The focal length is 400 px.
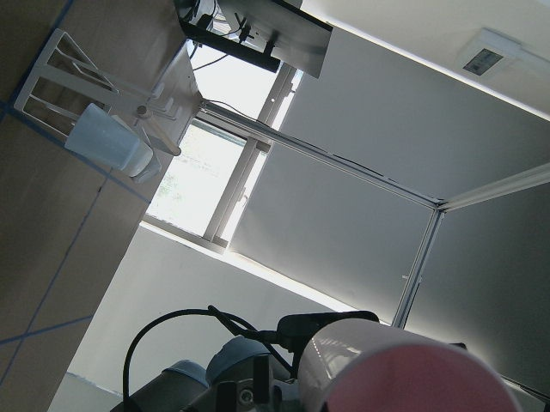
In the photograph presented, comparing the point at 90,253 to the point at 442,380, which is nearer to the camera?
the point at 442,380

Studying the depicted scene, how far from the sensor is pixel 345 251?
248.0 centimetres

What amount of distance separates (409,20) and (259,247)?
163.3 centimetres

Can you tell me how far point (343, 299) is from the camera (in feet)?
8.031

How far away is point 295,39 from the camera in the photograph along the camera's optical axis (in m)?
1.039

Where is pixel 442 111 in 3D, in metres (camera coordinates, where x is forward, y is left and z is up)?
(2.636, -1.100, 0.642)

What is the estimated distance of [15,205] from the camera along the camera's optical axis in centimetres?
65.2

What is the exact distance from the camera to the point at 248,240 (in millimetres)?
2488

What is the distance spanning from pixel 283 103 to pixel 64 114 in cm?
237.4

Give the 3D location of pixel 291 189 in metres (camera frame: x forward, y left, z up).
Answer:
(2.518, -0.103, 0.121)

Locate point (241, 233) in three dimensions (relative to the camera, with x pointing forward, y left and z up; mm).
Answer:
(2495, 215, -154)

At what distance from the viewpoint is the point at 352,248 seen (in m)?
2.482

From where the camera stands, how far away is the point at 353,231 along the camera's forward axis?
8.177 feet

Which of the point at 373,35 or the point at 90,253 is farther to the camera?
the point at 373,35

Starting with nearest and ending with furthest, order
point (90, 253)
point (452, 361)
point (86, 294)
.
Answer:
1. point (452, 361)
2. point (90, 253)
3. point (86, 294)

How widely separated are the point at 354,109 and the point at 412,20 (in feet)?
2.004

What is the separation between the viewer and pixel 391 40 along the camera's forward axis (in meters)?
2.611

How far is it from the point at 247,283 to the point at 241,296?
0.276ft

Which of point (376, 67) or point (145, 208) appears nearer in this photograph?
point (145, 208)

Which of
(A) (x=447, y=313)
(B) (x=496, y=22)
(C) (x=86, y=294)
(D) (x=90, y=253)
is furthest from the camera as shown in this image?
(A) (x=447, y=313)

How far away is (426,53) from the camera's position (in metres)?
2.588

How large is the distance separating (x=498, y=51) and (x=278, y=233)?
1.618 m

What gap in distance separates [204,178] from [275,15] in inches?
76.53
